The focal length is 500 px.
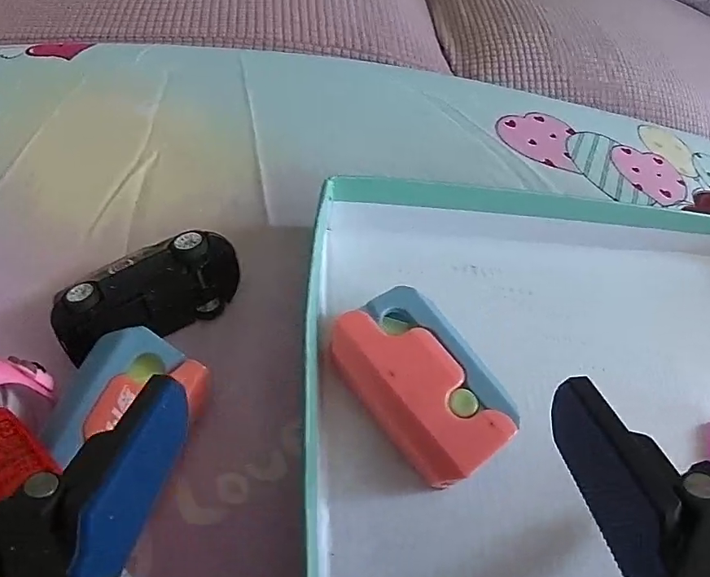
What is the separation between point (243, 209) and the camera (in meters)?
0.219

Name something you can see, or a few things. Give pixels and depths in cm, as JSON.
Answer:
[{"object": "printed cloth", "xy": [44, 143], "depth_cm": 22.1}, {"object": "orange-and-blue slider toy", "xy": [424, 394], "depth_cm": 16.0}, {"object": "black toy car", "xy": [150, 290], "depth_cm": 16.7}]

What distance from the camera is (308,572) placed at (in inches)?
4.61

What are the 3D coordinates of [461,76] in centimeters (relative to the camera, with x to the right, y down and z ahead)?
(9.1, -18.0, 39.4)

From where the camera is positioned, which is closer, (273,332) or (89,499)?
(89,499)

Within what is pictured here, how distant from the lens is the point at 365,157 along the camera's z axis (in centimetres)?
24.9

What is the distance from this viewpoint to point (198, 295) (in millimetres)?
181

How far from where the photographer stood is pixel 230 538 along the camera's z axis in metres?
0.148

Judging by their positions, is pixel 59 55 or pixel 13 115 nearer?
pixel 13 115

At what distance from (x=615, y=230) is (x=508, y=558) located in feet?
0.533

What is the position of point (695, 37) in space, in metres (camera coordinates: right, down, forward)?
(0.470, -0.336, 0.506)

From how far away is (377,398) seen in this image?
16.2cm

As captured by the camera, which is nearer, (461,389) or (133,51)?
(461,389)

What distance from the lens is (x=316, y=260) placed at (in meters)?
0.174

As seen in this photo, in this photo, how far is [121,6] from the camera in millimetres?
324

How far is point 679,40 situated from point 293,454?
0.639 metres

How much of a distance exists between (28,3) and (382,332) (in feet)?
1.386

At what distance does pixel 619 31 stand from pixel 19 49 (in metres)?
0.561
